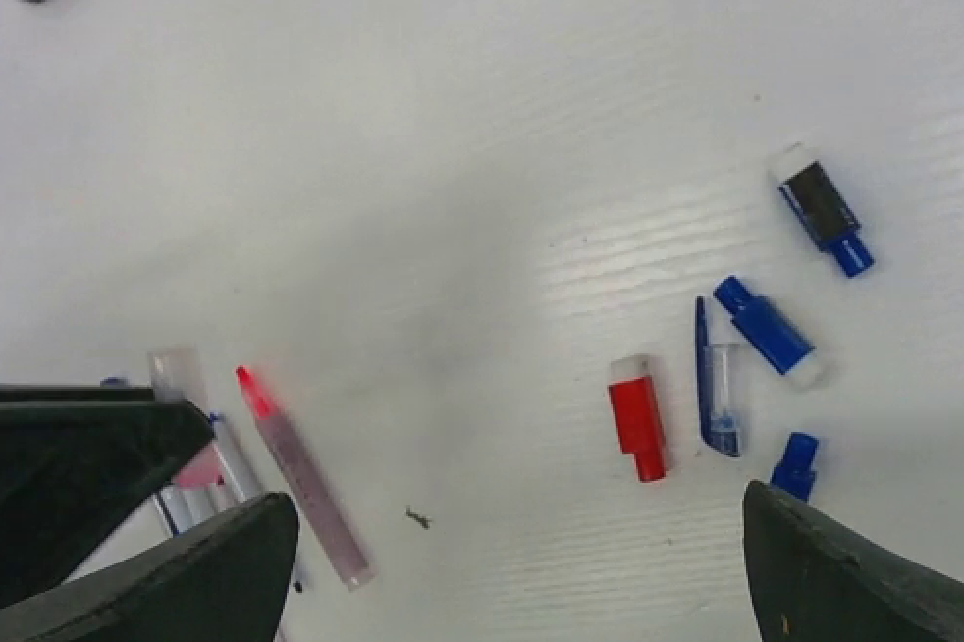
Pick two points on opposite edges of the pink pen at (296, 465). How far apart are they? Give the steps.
Actual size ≈ 10.5 cm
Edges: (243, 367), (361, 585)
Apparent size = √((361 − 243)² + (585 − 367)²) = 248 px
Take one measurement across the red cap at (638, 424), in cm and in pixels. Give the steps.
Actual size ≈ 3.4 cm
Edges: (628, 377), (651, 480)
Apparent size = √((651 − 628)² + (480 − 377)²) = 106 px
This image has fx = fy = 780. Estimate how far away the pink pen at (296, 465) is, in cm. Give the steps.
Distance = focal length × actual size ÷ apparent size = 780 × 10.5 ÷ 248 = 33.0 cm
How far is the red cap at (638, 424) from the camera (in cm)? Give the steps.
Distance = focal length × actual size ÷ apparent size = 780 × 3.4 ÷ 106 = 25.0 cm
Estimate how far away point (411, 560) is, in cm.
30.6
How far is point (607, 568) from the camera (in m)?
0.270
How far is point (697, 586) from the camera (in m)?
0.257
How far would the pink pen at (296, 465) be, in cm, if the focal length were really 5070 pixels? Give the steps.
Distance = focal length × actual size ÷ apparent size = 5070 × 10.5 ÷ 248 = 214.7 cm
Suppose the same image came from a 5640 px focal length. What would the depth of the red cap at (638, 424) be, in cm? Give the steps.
Distance = focal length × actual size ÷ apparent size = 5640 × 3.4 ÷ 106 = 180.9 cm
